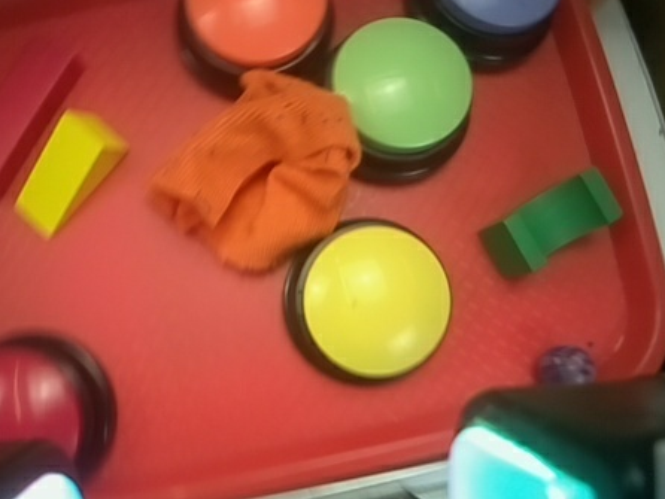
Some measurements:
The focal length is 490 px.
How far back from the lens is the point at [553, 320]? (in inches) 11.0 in.
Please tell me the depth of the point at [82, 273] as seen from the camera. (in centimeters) 25.1 cm.
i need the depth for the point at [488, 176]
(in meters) 0.290 m.
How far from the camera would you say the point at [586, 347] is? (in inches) 11.0 in.
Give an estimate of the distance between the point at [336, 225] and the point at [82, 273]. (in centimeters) 13.8 cm.
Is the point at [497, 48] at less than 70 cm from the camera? Yes.
